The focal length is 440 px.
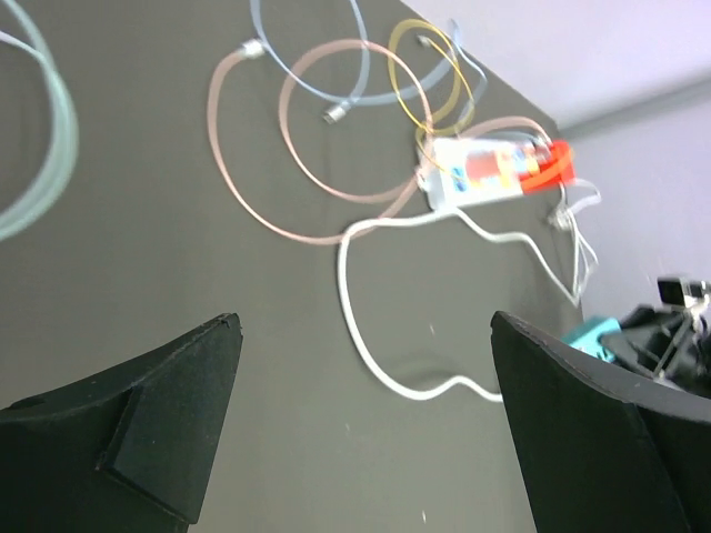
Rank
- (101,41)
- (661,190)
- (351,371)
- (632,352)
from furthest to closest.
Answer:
1. (661,190)
2. (632,352)
3. (351,371)
4. (101,41)

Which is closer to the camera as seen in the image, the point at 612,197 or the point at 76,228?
the point at 76,228

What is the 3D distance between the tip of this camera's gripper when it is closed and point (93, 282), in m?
0.184

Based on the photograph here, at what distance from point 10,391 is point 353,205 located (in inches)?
11.34

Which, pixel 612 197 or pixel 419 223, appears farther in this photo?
pixel 612 197

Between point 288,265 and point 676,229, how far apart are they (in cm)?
78.6

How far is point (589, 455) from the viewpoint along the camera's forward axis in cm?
8.4

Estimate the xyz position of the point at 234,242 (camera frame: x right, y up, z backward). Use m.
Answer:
(-0.092, 0.018, -0.318)

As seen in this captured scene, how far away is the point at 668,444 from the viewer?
0.204 feet

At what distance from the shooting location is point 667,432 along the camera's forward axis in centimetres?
6.2

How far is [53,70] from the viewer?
0.247 metres

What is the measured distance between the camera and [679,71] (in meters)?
0.730

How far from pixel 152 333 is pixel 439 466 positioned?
0.330 metres

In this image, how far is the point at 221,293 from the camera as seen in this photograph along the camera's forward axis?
30.4cm

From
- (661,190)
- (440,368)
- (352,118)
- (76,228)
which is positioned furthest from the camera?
(661,190)

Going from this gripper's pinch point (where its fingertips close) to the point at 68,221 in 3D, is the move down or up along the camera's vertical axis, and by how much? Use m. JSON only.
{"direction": "up", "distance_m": 0.045}

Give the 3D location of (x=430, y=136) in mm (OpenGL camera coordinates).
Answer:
(84, 160, -527)

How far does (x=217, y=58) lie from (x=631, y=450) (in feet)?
1.160

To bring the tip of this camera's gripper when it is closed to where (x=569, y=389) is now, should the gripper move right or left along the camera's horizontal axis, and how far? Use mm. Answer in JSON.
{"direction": "right", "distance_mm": 44}

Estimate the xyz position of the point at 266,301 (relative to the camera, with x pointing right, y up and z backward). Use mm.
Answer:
(-72, -26, -330)

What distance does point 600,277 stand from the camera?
882 mm

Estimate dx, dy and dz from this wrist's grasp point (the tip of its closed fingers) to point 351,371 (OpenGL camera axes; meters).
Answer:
(-0.009, -0.073, -0.234)

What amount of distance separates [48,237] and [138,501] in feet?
0.682

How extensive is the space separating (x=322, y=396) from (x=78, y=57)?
288 millimetres

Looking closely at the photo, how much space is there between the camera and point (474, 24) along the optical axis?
1.936 ft

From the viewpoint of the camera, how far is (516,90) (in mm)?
763

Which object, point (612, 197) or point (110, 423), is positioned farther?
point (612, 197)
